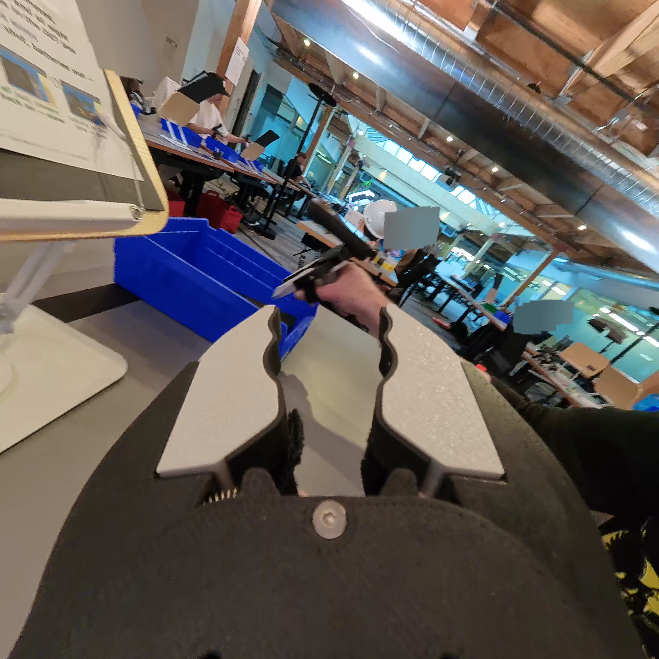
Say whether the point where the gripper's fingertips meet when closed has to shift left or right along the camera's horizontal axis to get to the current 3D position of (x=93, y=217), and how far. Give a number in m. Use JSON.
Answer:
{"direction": "left", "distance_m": 0.172}

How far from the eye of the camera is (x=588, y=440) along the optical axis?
353 mm

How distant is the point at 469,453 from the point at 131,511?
0.071 metres

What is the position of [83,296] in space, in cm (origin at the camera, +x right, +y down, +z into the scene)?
(-33.0, -4.4, 37.0)

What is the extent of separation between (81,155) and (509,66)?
4.556 metres

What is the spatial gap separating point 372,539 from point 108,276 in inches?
20.87

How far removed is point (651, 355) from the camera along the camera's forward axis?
14.022 ft

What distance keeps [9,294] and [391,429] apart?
1.230 ft

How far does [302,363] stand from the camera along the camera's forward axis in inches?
20.02

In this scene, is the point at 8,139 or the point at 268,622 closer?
the point at 268,622

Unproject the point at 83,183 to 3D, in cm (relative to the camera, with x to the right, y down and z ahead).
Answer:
(-19.1, -11.3, 21.4)

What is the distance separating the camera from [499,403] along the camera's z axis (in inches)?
2.99

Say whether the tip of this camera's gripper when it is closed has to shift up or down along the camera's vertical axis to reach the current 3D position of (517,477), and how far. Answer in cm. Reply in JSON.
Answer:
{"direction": "down", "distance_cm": 4.2}

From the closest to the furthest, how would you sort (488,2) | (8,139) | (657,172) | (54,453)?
(8,139) < (54,453) < (488,2) < (657,172)

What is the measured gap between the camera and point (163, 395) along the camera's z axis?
78mm

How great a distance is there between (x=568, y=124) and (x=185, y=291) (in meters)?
4.200

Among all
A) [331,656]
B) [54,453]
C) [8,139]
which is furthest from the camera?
[54,453]

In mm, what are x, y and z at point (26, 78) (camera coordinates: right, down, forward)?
(-205, -170, 188)

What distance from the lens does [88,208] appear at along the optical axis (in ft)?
0.652

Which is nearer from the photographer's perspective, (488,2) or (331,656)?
(331,656)

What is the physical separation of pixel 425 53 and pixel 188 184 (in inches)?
112.20

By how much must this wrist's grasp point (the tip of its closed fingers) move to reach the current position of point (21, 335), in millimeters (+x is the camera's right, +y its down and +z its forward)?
(-315, 17, 139)

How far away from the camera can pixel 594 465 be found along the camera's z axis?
0.339 meters

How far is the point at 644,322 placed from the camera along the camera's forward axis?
4.838m

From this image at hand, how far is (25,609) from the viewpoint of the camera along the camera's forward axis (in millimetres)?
161

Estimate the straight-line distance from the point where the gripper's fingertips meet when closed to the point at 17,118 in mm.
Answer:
241
